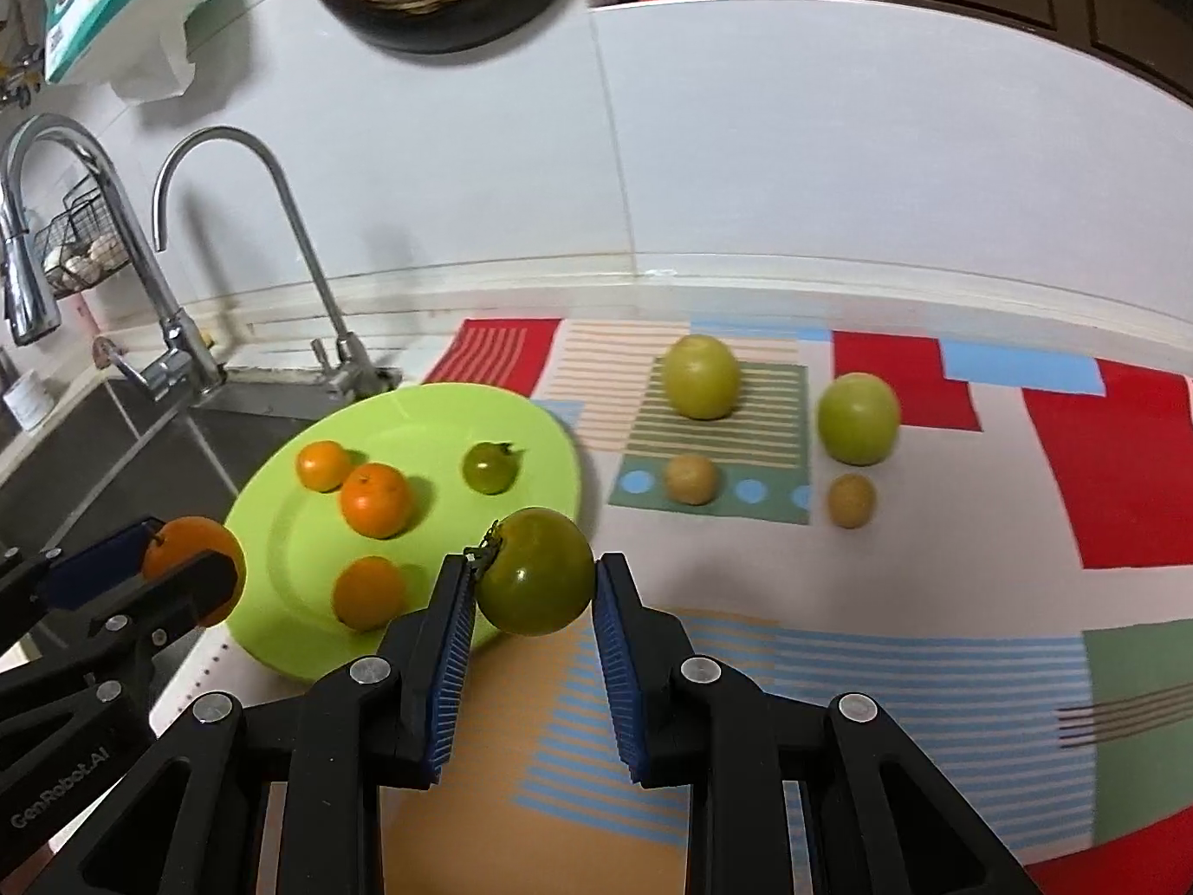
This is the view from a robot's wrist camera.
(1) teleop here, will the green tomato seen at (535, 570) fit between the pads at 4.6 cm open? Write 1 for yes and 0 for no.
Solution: 1
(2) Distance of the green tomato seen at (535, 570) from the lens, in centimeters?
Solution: 10.6
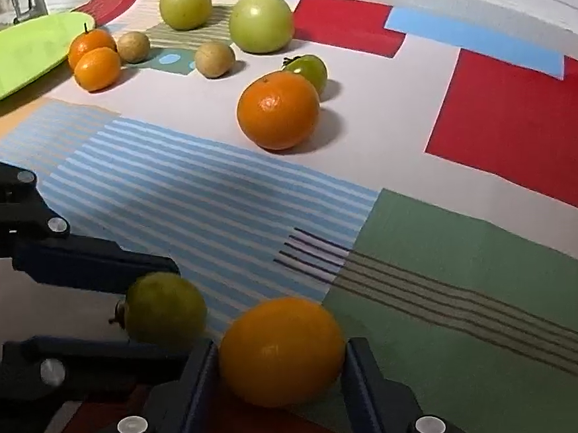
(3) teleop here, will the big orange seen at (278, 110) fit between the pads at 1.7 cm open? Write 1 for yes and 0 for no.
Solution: 0
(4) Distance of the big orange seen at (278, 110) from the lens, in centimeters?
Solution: 18.2
